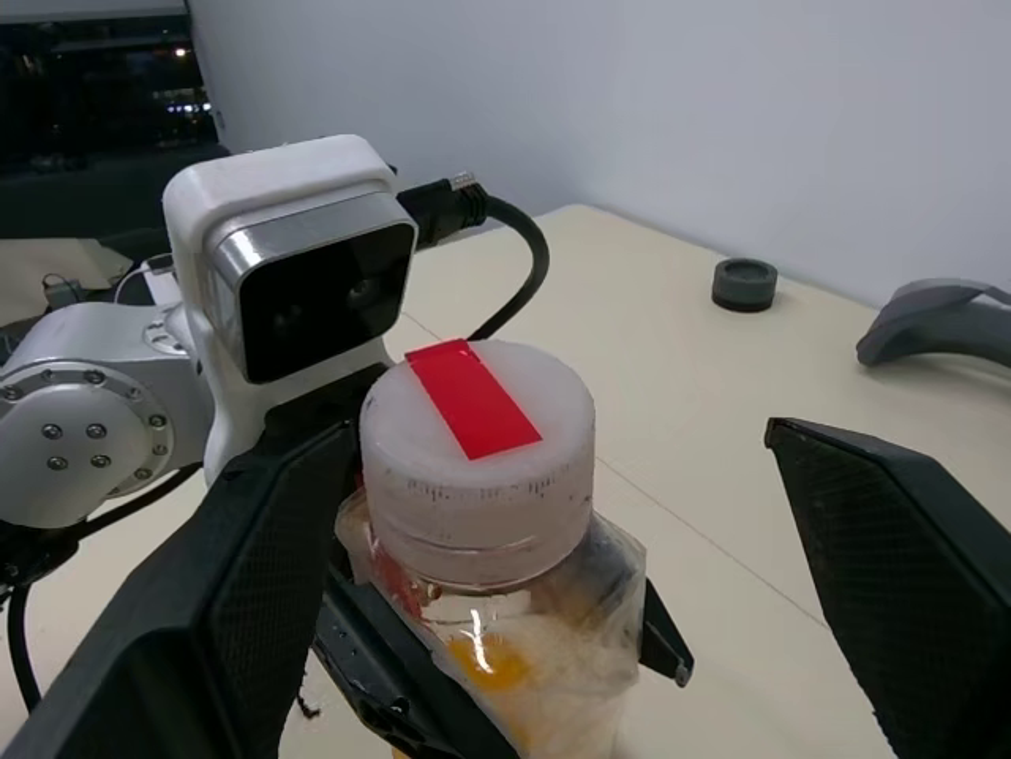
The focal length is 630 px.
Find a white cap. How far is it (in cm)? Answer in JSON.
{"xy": [493, 521], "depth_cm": 9.4}
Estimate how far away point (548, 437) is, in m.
0.10
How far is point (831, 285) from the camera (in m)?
0.63
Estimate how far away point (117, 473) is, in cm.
20.1
